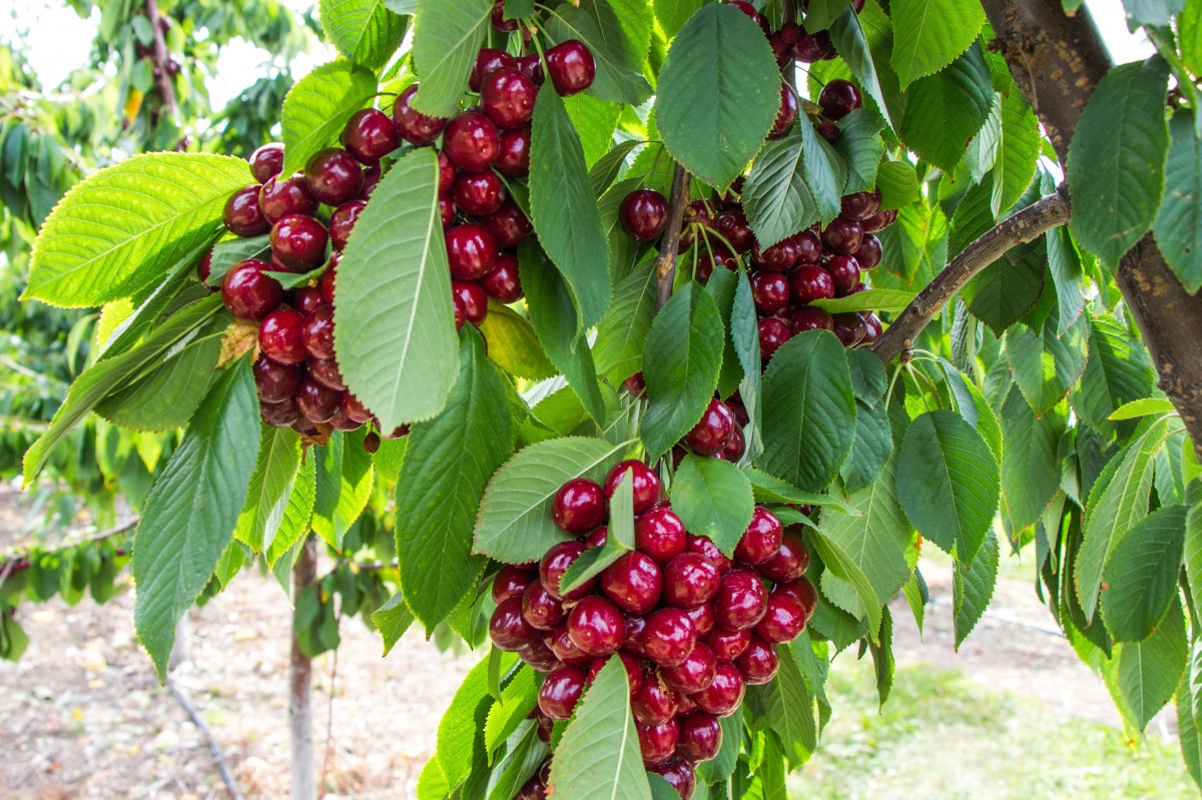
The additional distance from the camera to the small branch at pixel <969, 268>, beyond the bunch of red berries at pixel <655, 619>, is thirteen centimetres.
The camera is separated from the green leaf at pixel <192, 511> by forty-eight centimetres.
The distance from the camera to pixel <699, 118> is fifty-four centimetres.
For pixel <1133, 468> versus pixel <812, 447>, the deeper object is pixel <1133, 468>.
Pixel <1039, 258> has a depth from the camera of sixty-nine centimetres.
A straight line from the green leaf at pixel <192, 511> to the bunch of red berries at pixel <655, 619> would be nineteen centimetres long.
